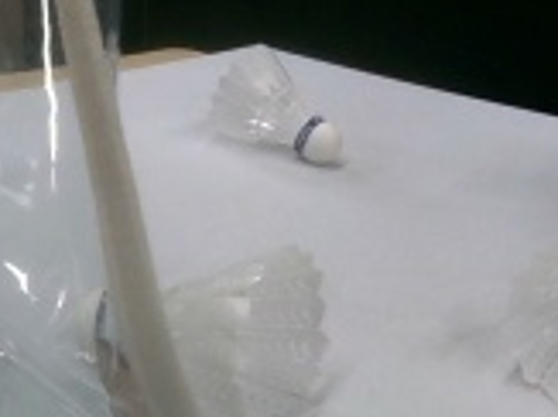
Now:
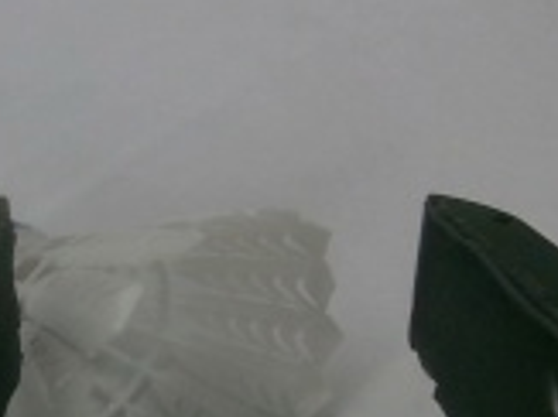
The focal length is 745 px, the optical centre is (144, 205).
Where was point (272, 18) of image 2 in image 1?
[232, 215]
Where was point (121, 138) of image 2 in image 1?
[159, 273]
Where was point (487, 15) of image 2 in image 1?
[362, 217]
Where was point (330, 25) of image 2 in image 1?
[269, 219]
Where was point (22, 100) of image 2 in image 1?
[86, 253]
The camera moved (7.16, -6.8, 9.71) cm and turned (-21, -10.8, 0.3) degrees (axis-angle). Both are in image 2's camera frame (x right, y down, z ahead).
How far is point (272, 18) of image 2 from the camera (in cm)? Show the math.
In image 1: (232, 215)
Lens distortion: small
With the camera's turn undone = (232, 215) rotated by (21, 10.8, -0.3) degrees = (392, -77)
Parallax in x = 392 - 272 = 120 px
Pixels from centre = 392 - 144 = 248 px
Depth = (focal length * move right - pixels from centre * move ahead) / parallax = (745 * 7.16 - 248 * 9.71) / 120 = (5334.2 - 2408.08) / 120 = 2926.12 / 120 = 24.4 cm
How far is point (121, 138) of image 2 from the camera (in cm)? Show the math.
In image 1: (159, 273)
Lens distortion: small
With the camera's turn undone = (159, 273) rotated by (21, 10.8, -0.3) degrees = (306, -9)
Parallax in x = 306 - 121 = 185 px
Pixels from centre = 306 - 144 = 162 px
Depth = (focal length * move right - pixels from centre * move ahead) / parallax = (745 * 7.16 - 162 * 9.71) / 185 = (5334.2 - 1573.02) / 185 = 3761.18 / 185 = 20.3 cm
